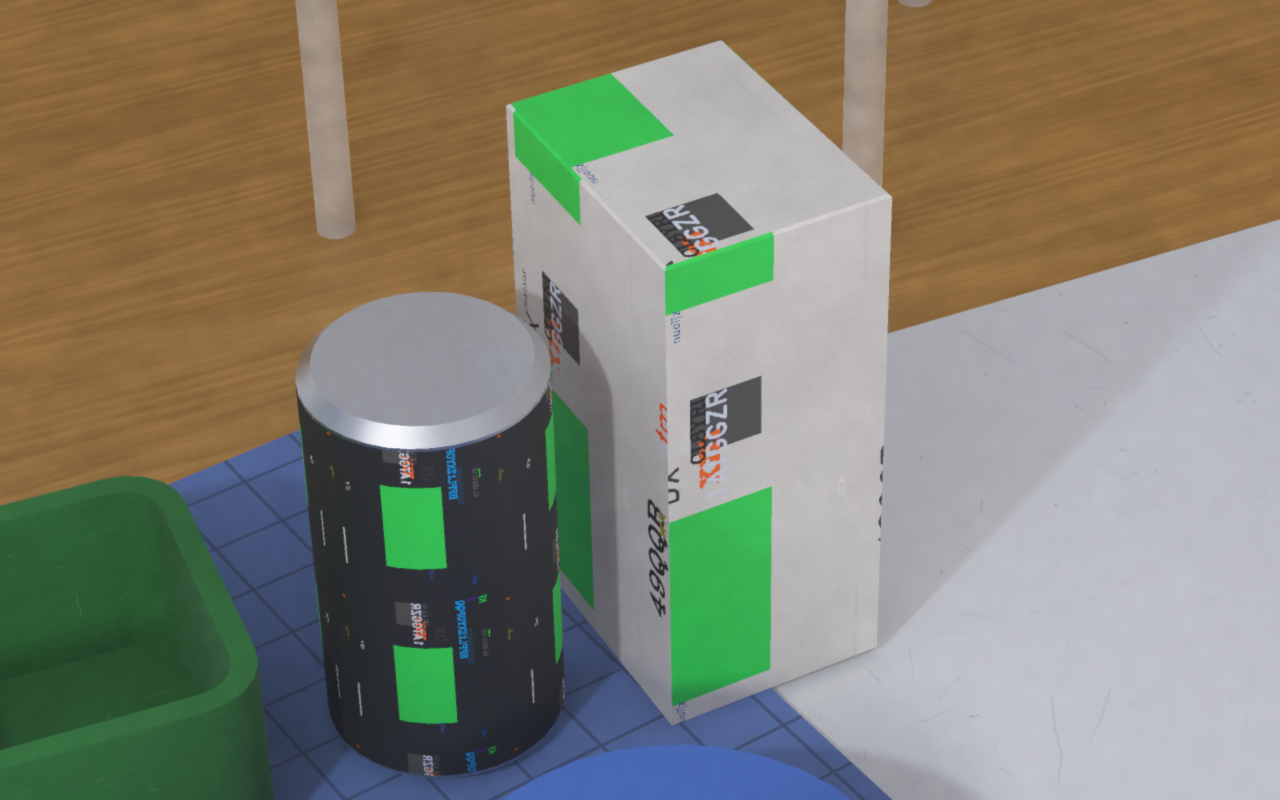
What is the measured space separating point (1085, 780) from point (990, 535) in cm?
10.6

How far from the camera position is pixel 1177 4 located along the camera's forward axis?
103.25 inches

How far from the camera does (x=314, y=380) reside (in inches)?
33.35

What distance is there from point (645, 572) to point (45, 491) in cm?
131.8

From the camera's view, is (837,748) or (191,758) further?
(837,748)

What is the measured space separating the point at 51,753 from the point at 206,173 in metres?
1.654

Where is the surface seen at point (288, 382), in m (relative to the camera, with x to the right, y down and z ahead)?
(-0.239, -0.012, 2.250)

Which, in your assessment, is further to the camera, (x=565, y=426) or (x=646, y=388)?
(x=565, y=426)

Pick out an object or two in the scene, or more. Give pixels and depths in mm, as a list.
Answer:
- can (434,531): 847 mm

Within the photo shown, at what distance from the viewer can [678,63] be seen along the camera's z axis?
90.1cm

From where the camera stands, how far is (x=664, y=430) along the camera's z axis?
0.858 metres

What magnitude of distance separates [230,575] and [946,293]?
139.0 centimetres

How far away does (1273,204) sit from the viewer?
2.398 m

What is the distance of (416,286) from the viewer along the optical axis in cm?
233.6

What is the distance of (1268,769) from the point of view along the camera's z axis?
905 mm

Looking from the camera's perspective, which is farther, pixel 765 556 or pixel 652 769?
pixel 765 556

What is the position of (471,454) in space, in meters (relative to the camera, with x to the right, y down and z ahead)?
(-0.042, 0.014, 0.835)

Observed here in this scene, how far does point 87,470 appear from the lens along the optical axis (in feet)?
7.144
